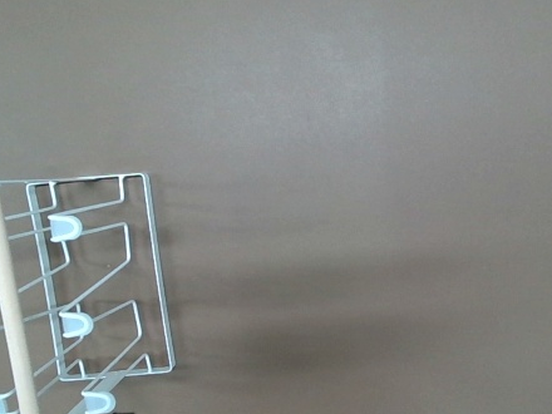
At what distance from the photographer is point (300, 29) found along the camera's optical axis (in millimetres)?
516

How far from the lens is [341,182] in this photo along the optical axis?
0.53 m

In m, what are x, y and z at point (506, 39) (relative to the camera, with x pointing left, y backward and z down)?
(-0.240, -0.498, -0.174)

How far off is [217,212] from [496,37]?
0.35m

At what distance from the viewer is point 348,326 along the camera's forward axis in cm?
54.1

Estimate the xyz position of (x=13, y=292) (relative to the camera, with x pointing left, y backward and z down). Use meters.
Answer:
(0.202, -0.387, 0.067)

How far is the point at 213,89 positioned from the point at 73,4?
0.553ft

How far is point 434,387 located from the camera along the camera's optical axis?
0.54m

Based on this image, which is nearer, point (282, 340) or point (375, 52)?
point (375, 52)

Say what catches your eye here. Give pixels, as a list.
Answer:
- rack [98,297]

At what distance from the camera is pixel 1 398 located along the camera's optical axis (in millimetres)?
420

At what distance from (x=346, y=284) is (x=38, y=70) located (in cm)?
40.3

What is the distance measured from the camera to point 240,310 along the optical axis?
550 mm

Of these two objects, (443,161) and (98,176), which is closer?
(443,161)

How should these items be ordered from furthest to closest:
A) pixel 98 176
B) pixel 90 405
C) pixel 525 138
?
pixel 98 176 → pixel 525 138 → pixel 90 405

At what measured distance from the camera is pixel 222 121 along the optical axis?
0.53 metres

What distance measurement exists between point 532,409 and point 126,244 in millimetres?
505

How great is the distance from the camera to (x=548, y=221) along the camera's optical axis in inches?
20.10
